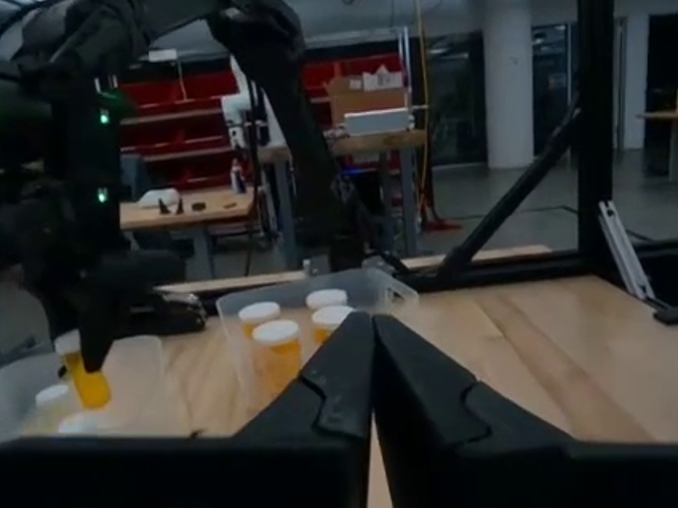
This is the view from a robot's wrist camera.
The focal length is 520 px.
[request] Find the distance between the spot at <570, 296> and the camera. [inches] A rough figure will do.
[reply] 28 inches
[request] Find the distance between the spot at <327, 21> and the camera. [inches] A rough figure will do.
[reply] 197 inches
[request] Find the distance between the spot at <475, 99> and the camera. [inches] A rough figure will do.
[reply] 212 inches
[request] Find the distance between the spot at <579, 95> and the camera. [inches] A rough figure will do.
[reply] 29 inches
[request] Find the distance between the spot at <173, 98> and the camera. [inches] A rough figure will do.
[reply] 156 inches
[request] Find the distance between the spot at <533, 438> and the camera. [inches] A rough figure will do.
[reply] 2 inches
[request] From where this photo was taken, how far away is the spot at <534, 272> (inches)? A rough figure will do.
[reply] 31 inches
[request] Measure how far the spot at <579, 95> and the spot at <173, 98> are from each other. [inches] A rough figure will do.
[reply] 147 inches
